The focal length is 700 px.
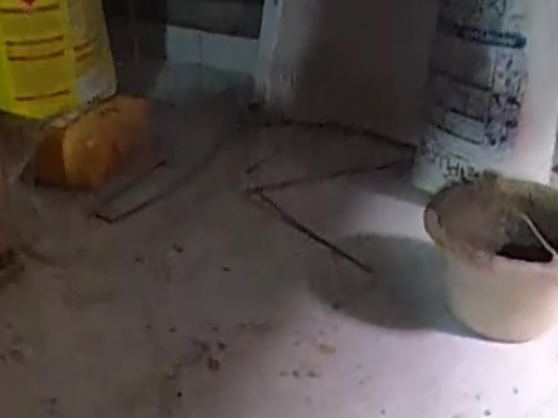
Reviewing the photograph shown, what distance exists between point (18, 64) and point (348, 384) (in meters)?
1.081

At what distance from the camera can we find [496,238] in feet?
3.623

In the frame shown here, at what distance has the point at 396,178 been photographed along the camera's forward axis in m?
1.615

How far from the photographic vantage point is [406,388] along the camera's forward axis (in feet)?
3.016

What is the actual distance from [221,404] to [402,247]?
0.477 m

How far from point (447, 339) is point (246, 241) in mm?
375

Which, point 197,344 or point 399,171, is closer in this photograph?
point 197,344

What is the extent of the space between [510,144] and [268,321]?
21.40 inches

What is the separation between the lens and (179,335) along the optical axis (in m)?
1.037

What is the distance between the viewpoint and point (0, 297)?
1.042m

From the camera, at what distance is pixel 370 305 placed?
1.244m

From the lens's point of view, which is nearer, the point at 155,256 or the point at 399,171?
the point at 155,256

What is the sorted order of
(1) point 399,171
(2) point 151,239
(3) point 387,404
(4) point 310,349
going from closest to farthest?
(3) point 387,404 → (4) point 310,349 → (2) point 151,239 → (1) point 399,171

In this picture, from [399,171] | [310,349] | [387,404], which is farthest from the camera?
[399,171]

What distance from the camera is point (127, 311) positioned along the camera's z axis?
1073 millimetres

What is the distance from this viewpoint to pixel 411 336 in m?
1.014

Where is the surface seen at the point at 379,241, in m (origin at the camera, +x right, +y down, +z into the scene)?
(0.177, 0.056, 1.225)

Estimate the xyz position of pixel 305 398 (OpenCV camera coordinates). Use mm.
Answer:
(34, 246, 910)

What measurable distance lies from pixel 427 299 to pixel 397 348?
264 millimetres

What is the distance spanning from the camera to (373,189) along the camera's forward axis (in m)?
1.611

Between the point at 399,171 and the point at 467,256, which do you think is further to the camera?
the point at 399,171

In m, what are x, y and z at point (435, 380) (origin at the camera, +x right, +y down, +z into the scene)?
(0.208, 0.229, 0.929)

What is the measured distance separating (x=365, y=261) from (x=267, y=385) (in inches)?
14.80
